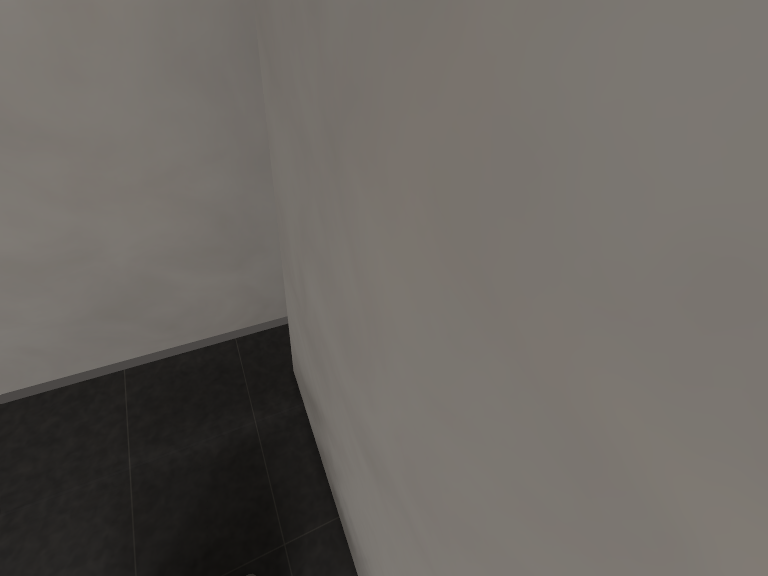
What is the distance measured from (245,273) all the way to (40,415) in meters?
1.153

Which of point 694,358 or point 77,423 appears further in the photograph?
point 77,423

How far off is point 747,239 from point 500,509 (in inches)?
10.25

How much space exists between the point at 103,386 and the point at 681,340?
2285 millimetres

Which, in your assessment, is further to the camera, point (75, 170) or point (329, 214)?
point (75, 170)

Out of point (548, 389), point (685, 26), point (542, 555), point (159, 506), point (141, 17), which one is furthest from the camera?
point (159, 506)

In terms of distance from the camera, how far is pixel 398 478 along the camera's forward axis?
0.538 meters

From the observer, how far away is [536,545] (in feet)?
0.820

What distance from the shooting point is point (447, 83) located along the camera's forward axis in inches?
8.46

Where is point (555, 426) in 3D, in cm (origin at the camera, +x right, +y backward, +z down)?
(9.8, -20.3, 8.0)

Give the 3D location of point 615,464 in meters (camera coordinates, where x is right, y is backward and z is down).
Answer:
(0.113, -0.172, 0.086)

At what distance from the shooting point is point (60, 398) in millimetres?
1713

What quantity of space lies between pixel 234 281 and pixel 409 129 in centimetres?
164.1

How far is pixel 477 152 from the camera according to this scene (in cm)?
20.6

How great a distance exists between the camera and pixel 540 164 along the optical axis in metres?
0.169

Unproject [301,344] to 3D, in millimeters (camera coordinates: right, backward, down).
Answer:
(-301, -1290, 206)

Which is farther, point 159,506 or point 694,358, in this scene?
point 159,506

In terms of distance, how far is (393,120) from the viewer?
0.936 feet

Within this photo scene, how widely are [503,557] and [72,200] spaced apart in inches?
57.04

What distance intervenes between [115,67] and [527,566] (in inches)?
50.31

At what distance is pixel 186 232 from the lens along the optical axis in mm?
1387

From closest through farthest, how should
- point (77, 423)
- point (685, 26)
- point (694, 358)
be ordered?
point (685, 26), point (694, 358), point (77, 423)

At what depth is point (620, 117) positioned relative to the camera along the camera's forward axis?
0.433 feet
